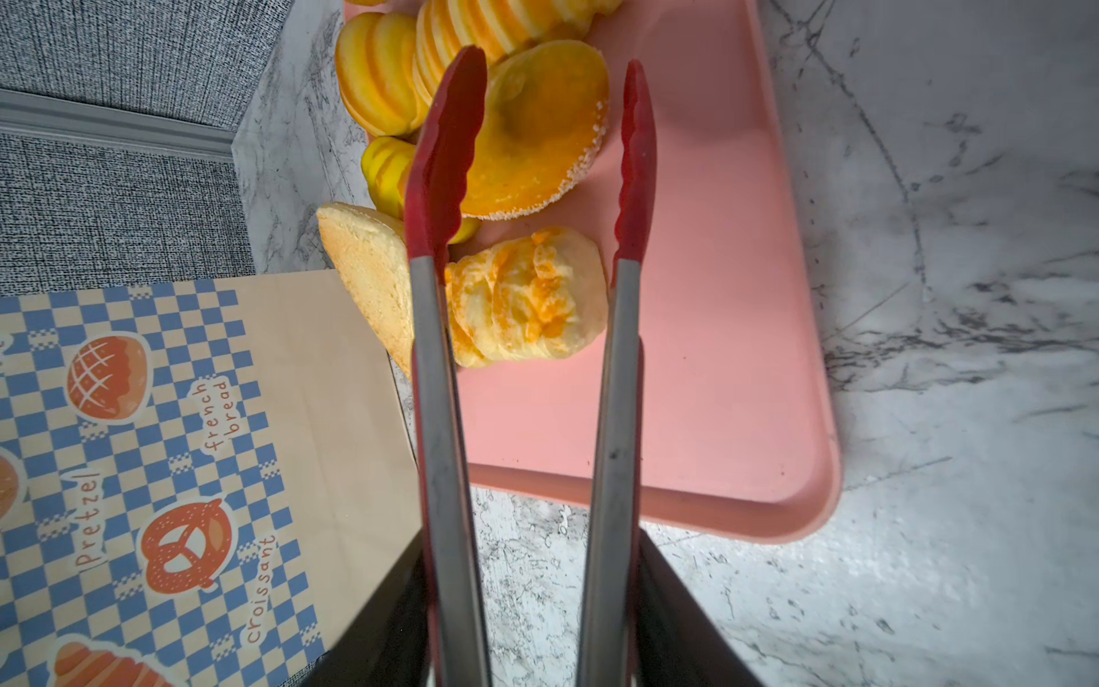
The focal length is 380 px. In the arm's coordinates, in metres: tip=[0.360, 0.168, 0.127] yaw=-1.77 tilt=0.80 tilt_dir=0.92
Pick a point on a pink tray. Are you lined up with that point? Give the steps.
Pink tray: at (738, 435)
Where the gripper would land if lowered straight down: (528, 550)
Gap right in the image: about 0.019 m
Gap up in the image: about -0.002 m
Image right, in the arm's axes = (cos(yaw), sin(yaw)) = (cos(-1.77), sin(-1.77)) = (-0.198, -0.980)
Image up, in the arm's axes = (-sin(yaw), cos(yaw)) = (0.980, -0.198)
Move = gap right * image right + gap up * image up = 0.019 * (-0.198, -0.980) + (-0.002) * (0.980, -0.198) = (-0.006, -0.018) m
New position = tip + move = (0.360, 0.168) + (-0.006, -0.018) = (0.354, 0.150) m
Distance to move = sqrt((-0.006)^2 + (-0.018)^2) = 0.019 m
Lined up (within 0.02 m)? 0.019 < 0.02, so yes
